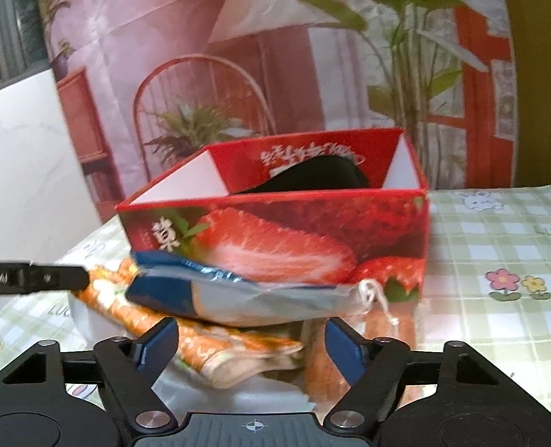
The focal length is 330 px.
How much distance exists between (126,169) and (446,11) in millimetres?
950

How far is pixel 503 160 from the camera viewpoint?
1.747ft

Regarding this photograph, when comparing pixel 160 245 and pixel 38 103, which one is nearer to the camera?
pixel 160 245

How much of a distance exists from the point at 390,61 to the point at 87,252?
2.261 feet

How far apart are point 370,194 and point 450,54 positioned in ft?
1.50

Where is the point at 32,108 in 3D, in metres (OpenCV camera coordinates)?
(-0.899, -0.457, 0.939)

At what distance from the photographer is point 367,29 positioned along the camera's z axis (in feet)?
1.74

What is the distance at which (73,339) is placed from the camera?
34.5cm

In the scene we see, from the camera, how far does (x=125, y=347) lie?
0.281ft

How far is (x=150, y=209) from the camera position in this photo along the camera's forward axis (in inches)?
12.60

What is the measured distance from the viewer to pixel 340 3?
520mm

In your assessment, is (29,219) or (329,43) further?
(29,219)

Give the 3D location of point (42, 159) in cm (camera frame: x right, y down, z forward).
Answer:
(-87.3, -26.2, 100.7)

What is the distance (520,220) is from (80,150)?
122.6 centimetres

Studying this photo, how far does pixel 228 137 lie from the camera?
76.3 cm

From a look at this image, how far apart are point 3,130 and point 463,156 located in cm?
141.5

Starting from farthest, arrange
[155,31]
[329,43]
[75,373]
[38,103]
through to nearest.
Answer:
1. [38,103]
2. [155,31]
3. [329,43]
4. [75,373]

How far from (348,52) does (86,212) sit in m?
1.11

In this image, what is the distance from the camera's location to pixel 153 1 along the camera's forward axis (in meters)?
0.64

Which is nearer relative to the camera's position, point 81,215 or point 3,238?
point 3,238

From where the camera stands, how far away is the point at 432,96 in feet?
1.78

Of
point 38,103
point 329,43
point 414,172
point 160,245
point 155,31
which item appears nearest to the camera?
point 414,172

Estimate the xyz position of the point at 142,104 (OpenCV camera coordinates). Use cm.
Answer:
(-35.3, -32.9, 80.5)
